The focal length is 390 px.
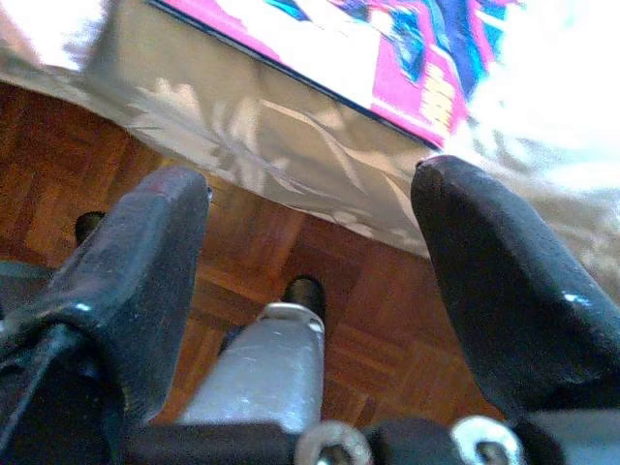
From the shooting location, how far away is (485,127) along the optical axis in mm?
239

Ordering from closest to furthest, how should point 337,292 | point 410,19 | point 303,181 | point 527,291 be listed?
point 527,291, point 410,19, point 303,181, point 337,292

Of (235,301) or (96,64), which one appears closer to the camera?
(96,64)

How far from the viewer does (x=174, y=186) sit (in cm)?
7.8

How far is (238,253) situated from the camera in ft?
2.261

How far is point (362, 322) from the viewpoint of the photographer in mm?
688

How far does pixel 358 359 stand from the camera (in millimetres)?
693

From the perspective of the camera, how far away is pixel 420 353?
2.249 ft

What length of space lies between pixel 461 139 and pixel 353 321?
49.8 centimetres

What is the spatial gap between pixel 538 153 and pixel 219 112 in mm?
212

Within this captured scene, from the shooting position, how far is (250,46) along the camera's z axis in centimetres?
22.6

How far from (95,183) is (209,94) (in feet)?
1.773

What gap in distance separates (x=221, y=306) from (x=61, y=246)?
31.7 cm

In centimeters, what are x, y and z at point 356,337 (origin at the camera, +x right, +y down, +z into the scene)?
(8.7, 19.4, 69.1)

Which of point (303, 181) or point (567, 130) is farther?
point (303, 181)

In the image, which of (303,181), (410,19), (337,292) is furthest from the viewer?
(337,292)

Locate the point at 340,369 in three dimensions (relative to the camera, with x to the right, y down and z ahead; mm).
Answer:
(60, 254, 697)

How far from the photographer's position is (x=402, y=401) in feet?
2.278

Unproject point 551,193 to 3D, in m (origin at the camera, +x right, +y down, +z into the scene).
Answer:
(0.161, -0.023, 0.253)

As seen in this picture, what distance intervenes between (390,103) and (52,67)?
0.208m

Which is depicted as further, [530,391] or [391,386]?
[391,386]

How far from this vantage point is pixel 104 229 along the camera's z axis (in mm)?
64

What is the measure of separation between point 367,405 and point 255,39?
0.655 meters
